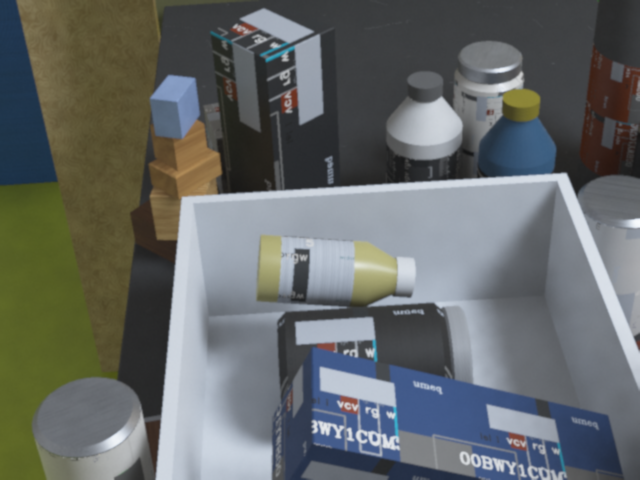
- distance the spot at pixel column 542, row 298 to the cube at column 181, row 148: 12.8 inches.
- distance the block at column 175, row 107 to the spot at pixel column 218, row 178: 7.5 inches.
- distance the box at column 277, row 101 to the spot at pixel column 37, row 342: 56.7 inches.
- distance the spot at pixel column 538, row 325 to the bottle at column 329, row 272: 8.0 inches.
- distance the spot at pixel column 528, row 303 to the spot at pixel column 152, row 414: 12.6 inches.
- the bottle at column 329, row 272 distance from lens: 30.7 inches.
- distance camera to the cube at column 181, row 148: 35.0 inches.
